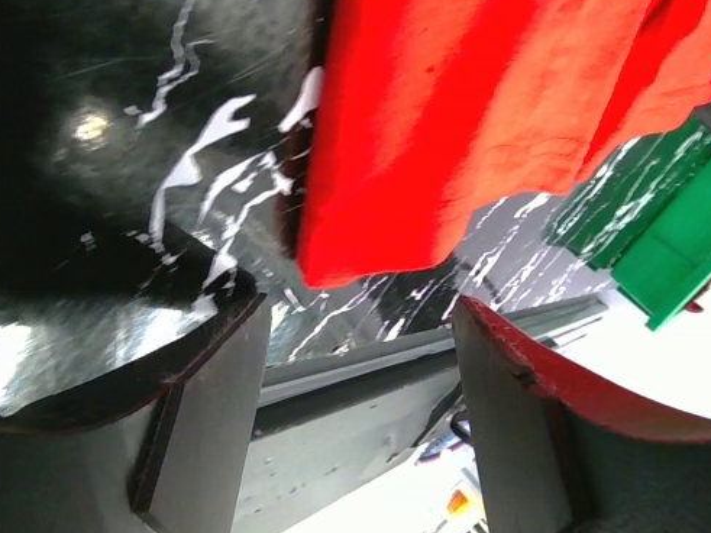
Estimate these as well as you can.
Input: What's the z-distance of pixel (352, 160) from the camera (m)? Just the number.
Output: 0.123
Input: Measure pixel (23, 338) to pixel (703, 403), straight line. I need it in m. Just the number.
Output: 0.744
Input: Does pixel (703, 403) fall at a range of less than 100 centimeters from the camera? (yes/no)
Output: Yes.
